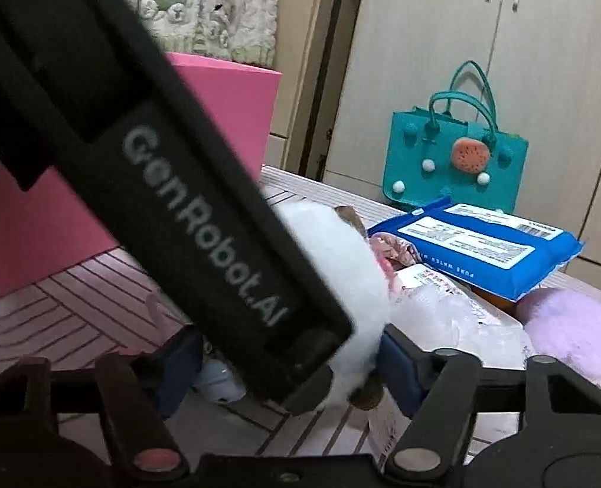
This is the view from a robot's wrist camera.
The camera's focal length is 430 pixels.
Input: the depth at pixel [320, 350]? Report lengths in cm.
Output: around 6.9 centimeters
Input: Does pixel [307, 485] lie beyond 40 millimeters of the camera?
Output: yes
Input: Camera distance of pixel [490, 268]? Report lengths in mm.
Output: around 225 millimeters
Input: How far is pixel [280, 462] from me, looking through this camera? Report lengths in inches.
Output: around 2.3 inches
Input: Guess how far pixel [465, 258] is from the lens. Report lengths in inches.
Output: around 9.5 inches
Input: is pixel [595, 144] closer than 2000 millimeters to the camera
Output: yes
